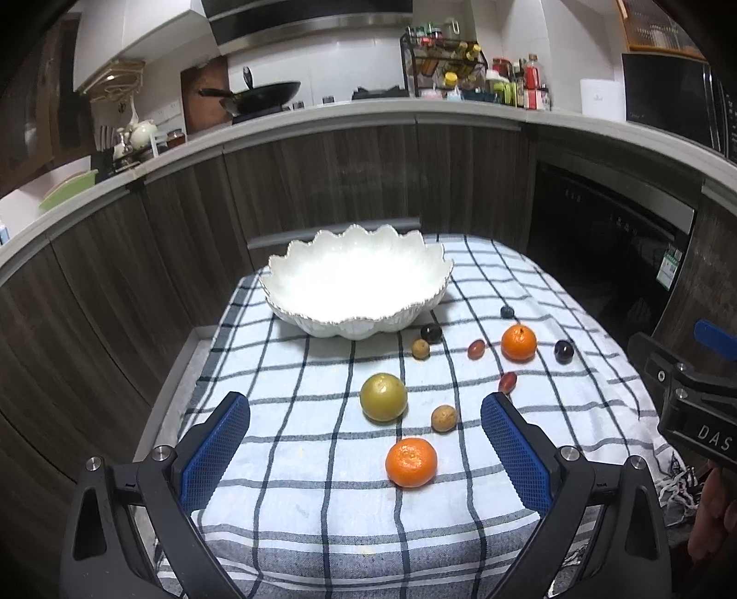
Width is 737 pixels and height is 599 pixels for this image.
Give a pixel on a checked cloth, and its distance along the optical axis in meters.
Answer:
(323, 507), 0.204 meters

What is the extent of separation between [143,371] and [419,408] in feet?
3.055

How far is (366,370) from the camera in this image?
13.24 inches

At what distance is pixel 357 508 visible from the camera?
201 mm

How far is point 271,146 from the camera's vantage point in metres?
0.702

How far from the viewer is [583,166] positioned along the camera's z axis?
492 mm

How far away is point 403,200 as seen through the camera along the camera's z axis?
83.5 cm

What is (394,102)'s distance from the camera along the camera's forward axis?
62.3cm

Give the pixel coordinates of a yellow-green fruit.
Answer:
(383,397)

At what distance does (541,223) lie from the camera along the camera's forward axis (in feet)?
2.522

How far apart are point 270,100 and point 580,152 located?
101.5cm

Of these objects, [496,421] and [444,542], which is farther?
[444,542]

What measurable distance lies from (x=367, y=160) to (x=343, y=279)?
1.541 ft

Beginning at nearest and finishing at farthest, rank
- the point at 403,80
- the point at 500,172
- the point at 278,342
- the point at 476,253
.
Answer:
the point at 278,342
the point at 476,253
the point at 500,172
the point at 403,80

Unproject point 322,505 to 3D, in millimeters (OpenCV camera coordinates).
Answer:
(-37, 167, 205)

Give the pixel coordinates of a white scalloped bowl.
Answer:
(429, 295)

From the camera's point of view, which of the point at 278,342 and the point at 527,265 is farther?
the point at 527,265

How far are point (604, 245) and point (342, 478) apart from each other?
73.9 cm

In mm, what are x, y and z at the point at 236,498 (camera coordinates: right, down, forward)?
(-122, 176, 208)

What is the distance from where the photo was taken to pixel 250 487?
0.718 feet
